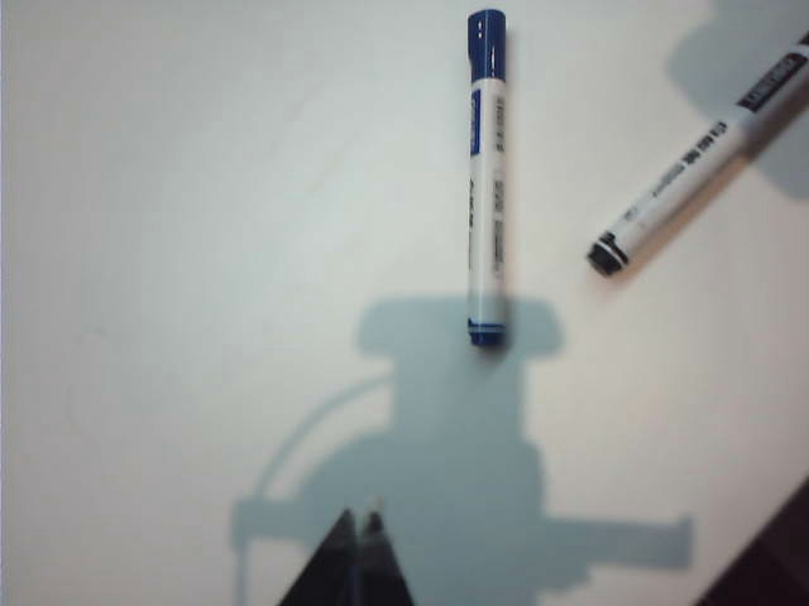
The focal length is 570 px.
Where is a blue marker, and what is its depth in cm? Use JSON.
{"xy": [487, 24], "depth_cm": 24.9}
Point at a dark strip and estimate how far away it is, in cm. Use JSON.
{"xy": [608, 239], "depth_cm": 22.8}
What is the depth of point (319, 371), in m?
0.27
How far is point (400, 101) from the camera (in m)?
0.27
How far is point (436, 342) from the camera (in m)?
0.25
